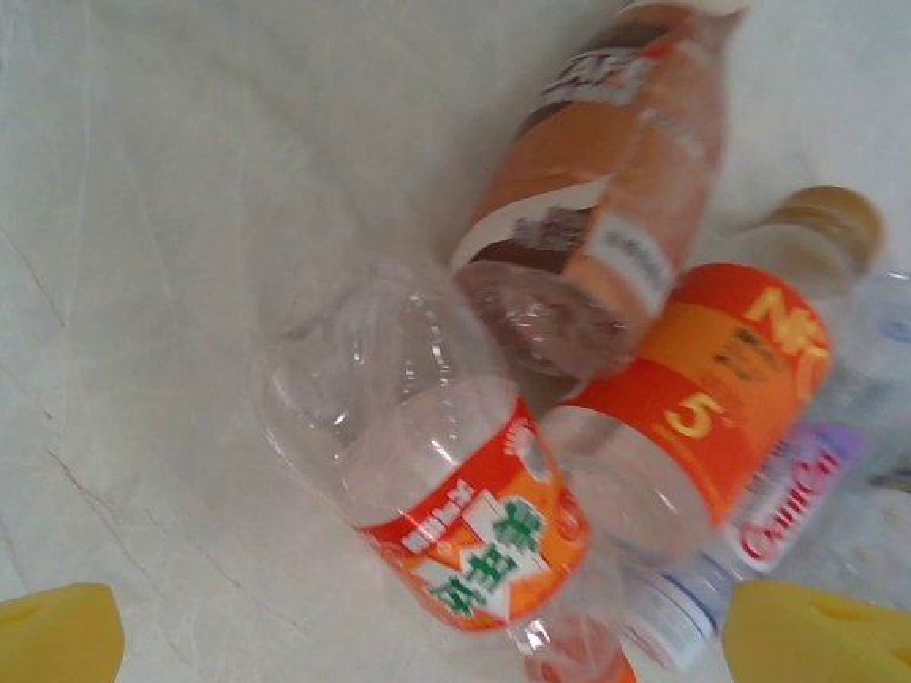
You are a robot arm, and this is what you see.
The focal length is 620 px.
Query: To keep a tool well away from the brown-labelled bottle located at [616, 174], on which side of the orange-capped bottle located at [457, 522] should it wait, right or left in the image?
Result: left
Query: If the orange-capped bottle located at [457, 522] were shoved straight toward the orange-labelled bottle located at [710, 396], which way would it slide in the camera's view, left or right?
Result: right
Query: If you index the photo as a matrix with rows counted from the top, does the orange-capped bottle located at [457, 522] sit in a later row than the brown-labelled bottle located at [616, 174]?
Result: yes
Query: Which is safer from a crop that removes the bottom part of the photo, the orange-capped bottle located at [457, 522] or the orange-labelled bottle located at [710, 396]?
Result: the orange-labelled bottle
